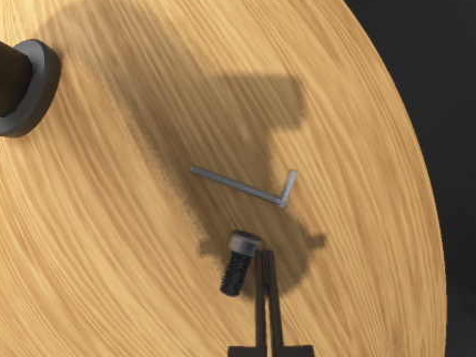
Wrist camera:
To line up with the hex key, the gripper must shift left.
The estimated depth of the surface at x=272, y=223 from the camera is 18.0cm.
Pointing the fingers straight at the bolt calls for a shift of 1.6cm left and 1.3cm down.
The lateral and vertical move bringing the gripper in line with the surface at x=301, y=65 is 3.1cm right and 11.7cm up.
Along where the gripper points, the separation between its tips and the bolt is 1.0cm.
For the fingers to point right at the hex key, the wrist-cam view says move up.
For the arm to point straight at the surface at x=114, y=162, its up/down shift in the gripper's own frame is 5.0cm up.
